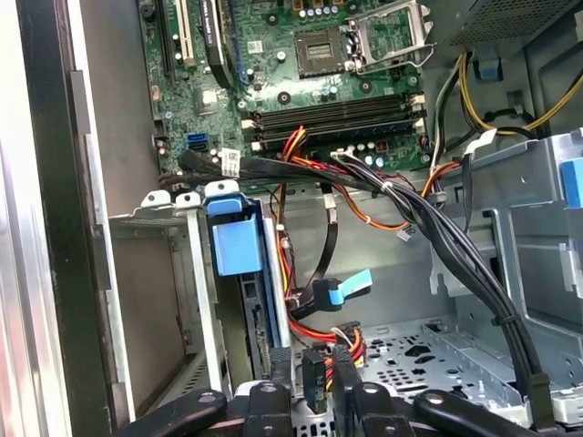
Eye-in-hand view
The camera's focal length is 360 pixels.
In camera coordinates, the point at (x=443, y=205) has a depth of 0.30 meters.
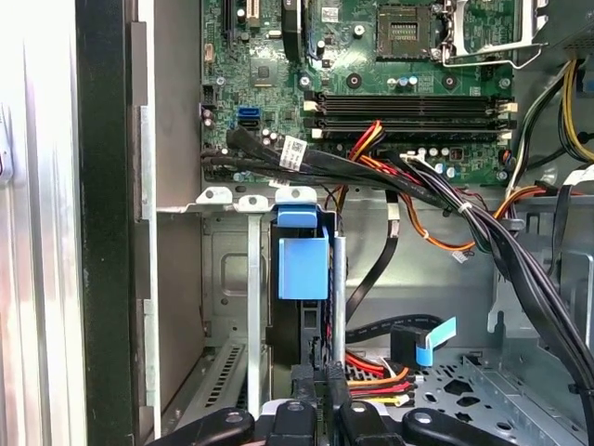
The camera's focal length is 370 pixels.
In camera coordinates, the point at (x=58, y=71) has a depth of 0.31 meters.
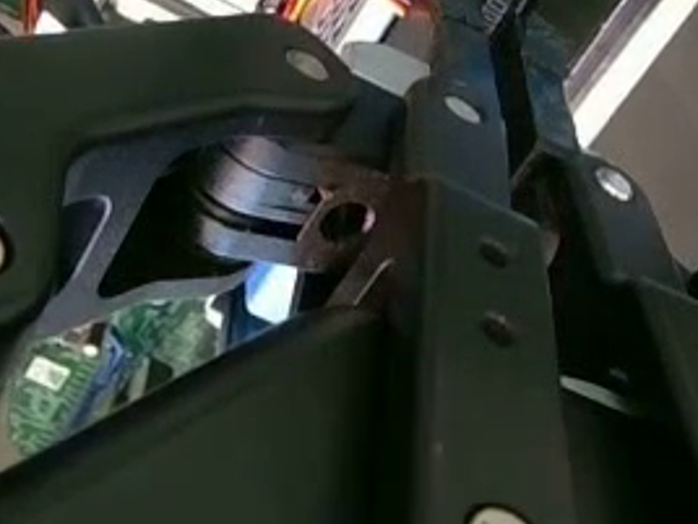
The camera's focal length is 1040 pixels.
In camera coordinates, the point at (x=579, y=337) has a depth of 0.11 meters.
